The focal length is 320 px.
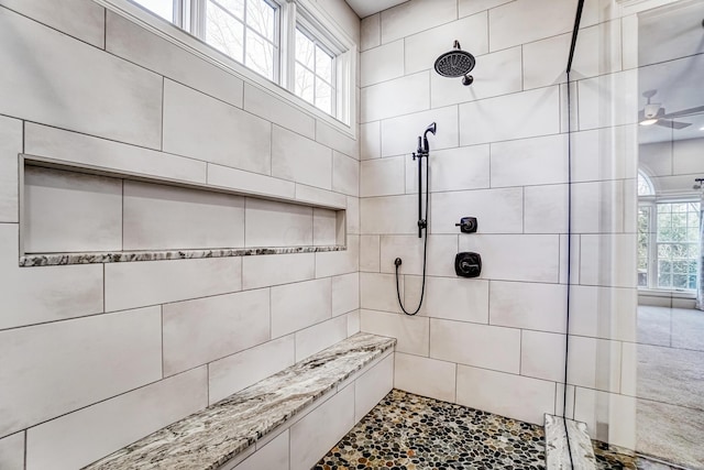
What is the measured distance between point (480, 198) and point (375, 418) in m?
1.59

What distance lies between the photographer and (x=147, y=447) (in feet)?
3.85

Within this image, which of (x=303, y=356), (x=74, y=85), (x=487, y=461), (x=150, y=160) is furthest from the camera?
(x=303, y=356)

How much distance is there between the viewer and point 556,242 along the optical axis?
74.5 inches

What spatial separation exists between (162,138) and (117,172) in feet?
0.75

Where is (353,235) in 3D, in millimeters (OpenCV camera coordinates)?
(13, 0, 2504)

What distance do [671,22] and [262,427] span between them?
2.36m

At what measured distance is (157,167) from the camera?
49.9 inches

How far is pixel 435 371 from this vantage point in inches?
89.1

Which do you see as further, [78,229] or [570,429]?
[570,429]

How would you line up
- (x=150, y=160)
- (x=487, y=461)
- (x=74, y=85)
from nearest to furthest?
1. (x=74, y=85)
2. (x=150, y=160)
3. (x=487, y=461)

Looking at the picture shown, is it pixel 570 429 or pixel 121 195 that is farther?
pixel 570 429

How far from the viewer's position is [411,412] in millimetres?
2094

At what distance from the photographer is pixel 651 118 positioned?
4.35ft

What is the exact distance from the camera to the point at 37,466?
97cm

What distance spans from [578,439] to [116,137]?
2.59 meters

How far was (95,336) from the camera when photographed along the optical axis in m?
1.10

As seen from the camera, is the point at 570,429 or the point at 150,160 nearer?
the point at 150,160

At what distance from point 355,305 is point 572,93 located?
200 cm

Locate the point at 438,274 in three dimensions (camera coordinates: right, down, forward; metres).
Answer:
(0.61, 0.28, 2.25)

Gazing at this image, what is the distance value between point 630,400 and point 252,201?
83.1 inches

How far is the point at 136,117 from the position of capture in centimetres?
121

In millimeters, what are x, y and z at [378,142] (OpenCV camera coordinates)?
(213, -729, 2500)
